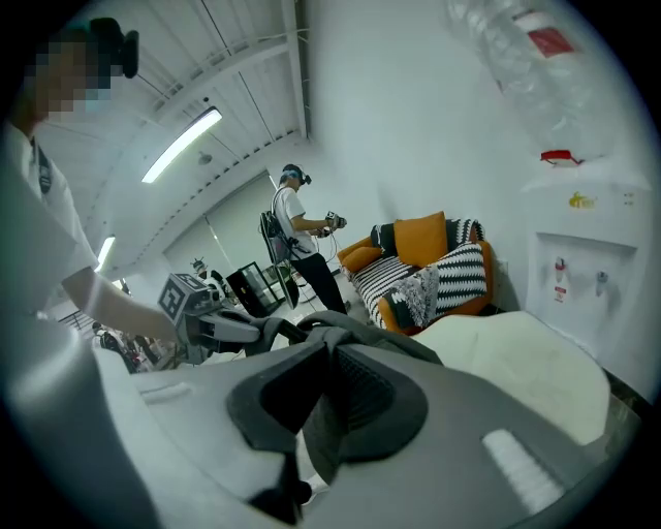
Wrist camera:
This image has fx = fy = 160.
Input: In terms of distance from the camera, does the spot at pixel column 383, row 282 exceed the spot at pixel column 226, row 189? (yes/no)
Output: No.
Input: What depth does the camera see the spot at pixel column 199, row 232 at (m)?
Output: 2.85 m.
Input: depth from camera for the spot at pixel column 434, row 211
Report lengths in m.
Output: 0.91 m.
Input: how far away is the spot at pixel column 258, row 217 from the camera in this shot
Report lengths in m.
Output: 2.91 m.
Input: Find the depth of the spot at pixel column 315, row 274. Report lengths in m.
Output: 1.21 m.
